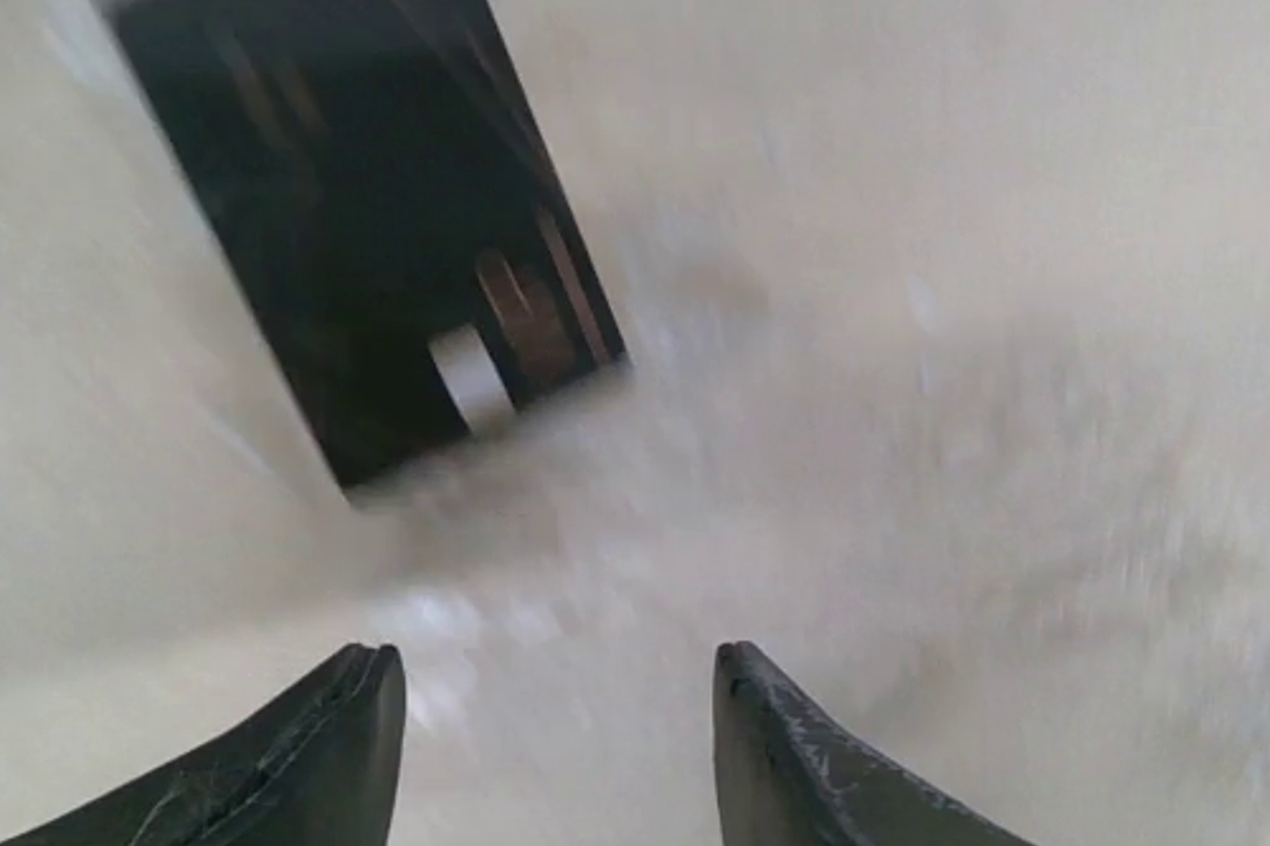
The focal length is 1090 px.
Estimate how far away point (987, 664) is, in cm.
22.3
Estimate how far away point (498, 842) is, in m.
0.20
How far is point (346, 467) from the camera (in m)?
0.18
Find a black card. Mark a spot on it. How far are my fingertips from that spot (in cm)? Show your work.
Where the fingertips would meet: at (555, 668), depth ≈ 14.8 cm
Black card: at (323, 67), depth ≈ 16.3 cm
Ahead = object depth - fingertip depth = 16.3 - 14.8 = 1.5 cm
Right of the fingertips ≈ -3.6 cm
Down from the fingertips ≈ -8.8 cm
Total distance = √(ahead² + right² + down²) = √(1.5² + (-3.6)² + (-8.8)²) = 9.6 cm
